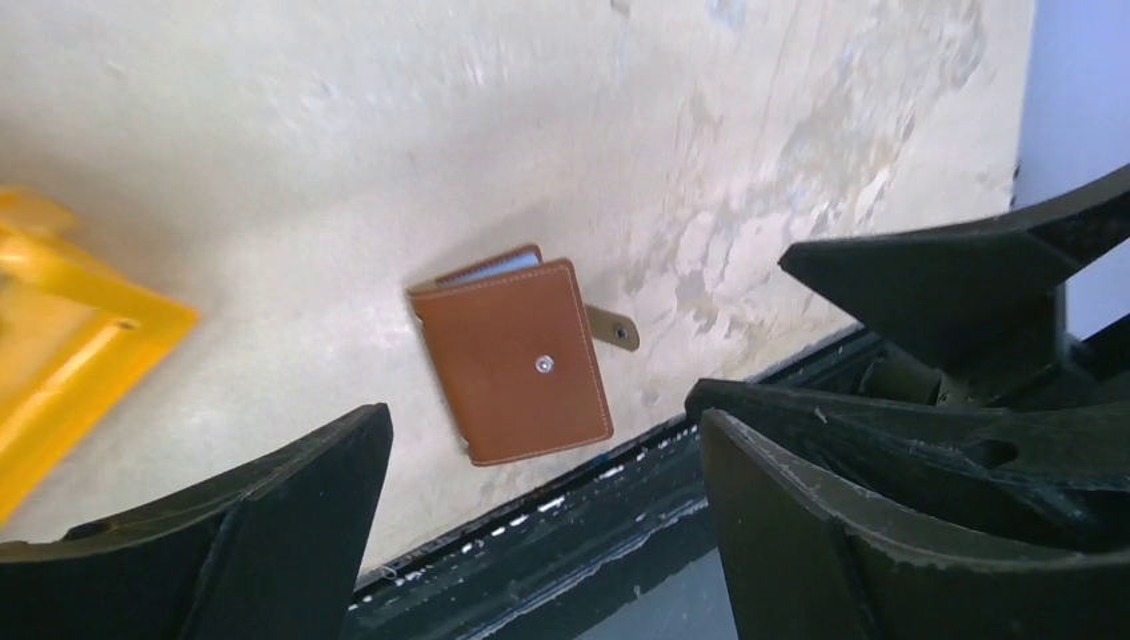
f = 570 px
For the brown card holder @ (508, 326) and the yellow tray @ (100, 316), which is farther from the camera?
the brown card holder
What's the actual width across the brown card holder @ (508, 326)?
4.1 in
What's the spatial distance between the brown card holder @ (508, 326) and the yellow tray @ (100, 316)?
6.1 in
